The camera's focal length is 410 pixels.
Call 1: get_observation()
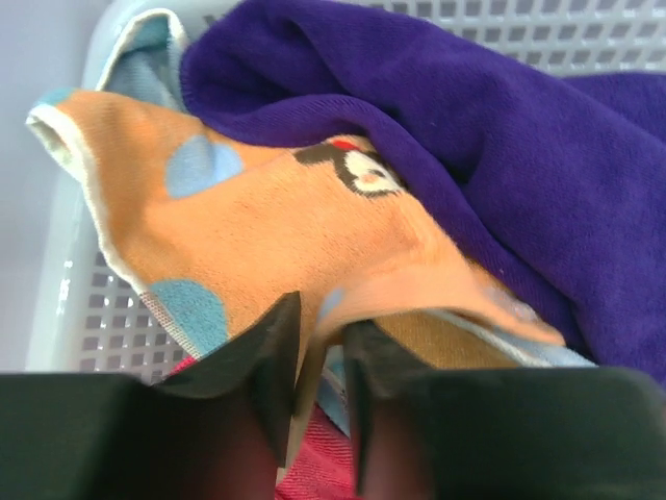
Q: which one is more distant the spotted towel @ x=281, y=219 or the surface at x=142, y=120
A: the surface at x=142, y=120
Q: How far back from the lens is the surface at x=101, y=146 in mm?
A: 165 millimetres
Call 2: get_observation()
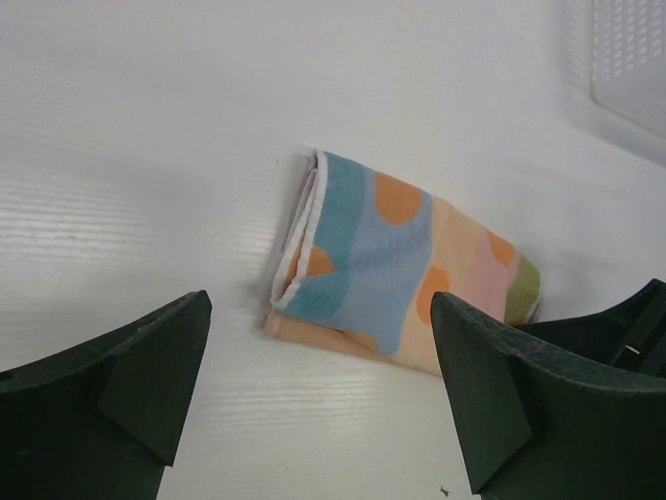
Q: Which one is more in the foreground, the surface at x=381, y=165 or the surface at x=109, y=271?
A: the surface at x=109, y=271
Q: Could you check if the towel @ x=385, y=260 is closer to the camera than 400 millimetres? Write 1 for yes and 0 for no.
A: 1
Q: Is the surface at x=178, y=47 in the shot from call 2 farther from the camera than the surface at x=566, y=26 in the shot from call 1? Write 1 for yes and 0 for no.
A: 1
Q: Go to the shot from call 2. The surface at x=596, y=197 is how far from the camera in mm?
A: 470 millimetres
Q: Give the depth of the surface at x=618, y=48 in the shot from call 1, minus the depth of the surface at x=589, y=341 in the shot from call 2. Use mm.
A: -127 millimetres
